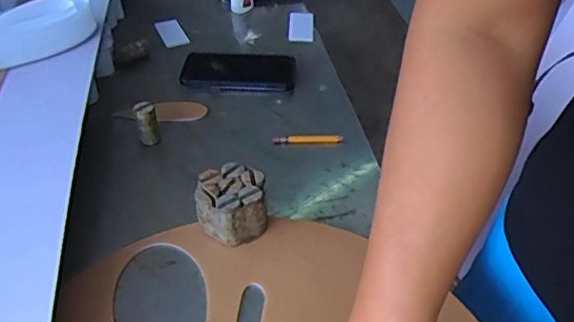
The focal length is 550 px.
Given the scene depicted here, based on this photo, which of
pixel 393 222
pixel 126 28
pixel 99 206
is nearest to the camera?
pixel 393 222

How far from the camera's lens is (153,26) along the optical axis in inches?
34.89

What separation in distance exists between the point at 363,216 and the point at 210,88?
0.302 m

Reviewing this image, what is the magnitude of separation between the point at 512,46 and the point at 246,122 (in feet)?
1.382

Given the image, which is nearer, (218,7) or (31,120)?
(31,120)

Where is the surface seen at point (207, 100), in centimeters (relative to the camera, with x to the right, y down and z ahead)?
(-10.8, -8.3, 75.5)

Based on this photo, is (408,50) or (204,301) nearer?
(408,50)

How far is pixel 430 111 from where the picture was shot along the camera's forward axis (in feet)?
1.132

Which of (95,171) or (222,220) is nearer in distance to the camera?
(222,220)

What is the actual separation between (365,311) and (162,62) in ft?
1.875

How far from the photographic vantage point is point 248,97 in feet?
2.509

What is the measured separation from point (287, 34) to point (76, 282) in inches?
20.74

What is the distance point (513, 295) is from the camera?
1.820ft

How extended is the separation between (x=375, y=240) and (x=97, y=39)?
0.560 m

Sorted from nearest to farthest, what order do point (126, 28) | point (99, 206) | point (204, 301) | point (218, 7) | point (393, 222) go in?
point (393, 222), point (204, 301), point (99, 206), point (126, 28), point (218, 7)

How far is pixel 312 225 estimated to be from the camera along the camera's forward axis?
590 millimetres

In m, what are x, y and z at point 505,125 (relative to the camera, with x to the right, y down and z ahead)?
(0.139, -0.023, 0.350)

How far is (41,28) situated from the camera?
2.353 ft

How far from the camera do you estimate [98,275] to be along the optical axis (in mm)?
543

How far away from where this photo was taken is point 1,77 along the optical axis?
69.9 centimetres

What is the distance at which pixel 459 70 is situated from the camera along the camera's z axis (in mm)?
339

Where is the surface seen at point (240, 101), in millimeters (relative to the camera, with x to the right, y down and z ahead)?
(-63, -82, 757)

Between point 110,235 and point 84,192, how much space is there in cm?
8.2
